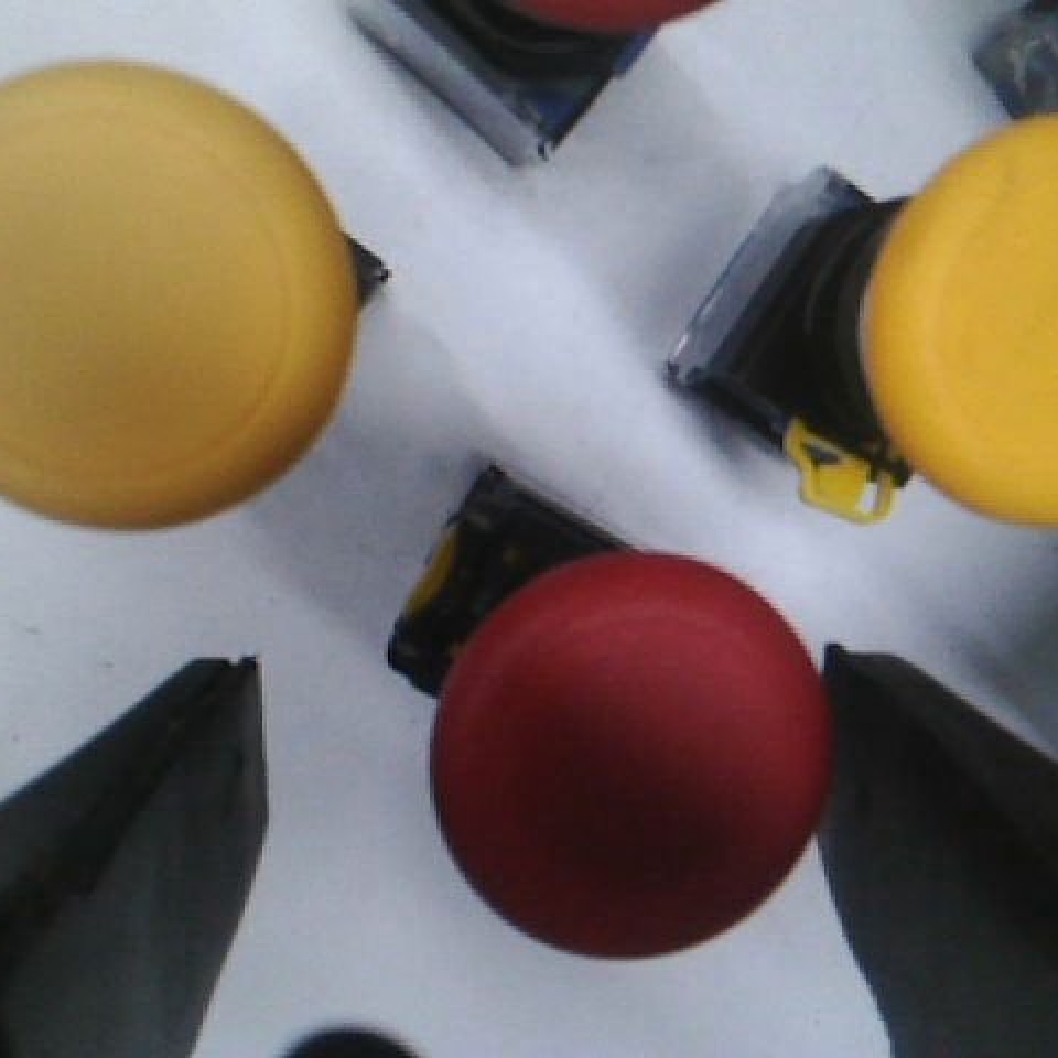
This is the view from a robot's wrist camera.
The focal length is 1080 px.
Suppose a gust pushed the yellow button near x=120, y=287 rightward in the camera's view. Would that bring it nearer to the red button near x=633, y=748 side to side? yes
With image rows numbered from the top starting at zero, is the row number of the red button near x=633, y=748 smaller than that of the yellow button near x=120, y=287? no
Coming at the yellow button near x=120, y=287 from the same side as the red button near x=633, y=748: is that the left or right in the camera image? right
